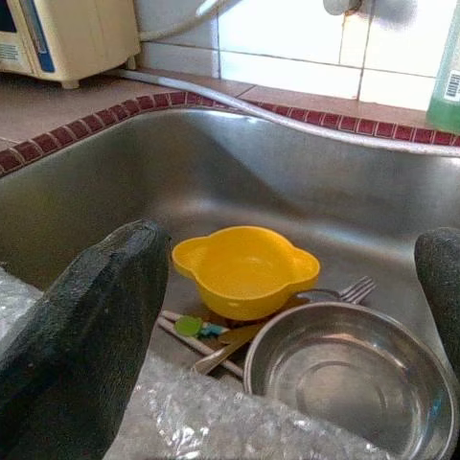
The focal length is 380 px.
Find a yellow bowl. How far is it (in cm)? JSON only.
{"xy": [245, 268], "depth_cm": 41.1}
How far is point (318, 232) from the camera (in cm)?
46.6
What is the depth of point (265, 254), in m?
0.417
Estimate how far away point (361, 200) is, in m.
0.433
